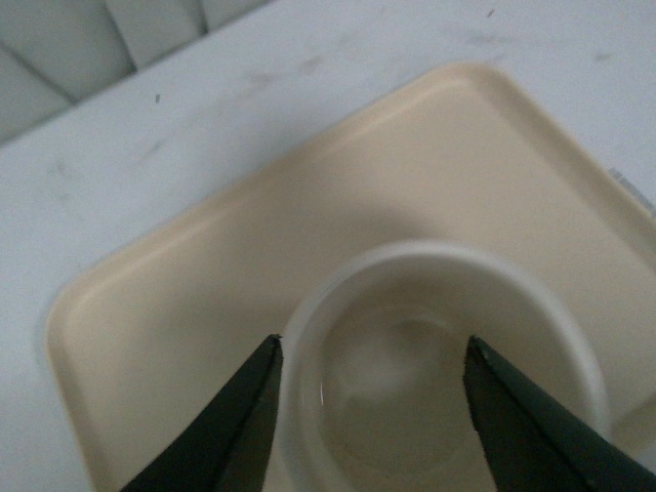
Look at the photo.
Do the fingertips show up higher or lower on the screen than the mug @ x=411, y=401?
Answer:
Higher
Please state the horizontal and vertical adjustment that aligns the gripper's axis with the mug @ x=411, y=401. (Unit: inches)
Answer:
Right: 1.2 inches, down: 3.3 inches
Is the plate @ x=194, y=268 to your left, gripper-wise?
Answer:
Yes
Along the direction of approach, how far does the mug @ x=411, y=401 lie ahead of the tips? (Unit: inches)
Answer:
Roughly 2.0 inches
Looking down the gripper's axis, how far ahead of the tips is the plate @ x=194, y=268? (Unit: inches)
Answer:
Roughly 4.5 inches
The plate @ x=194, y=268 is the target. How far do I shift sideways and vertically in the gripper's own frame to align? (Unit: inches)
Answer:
Left: 3.3 inches, down: 2.0 inches
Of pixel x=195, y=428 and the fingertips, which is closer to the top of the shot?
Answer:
The fingertips
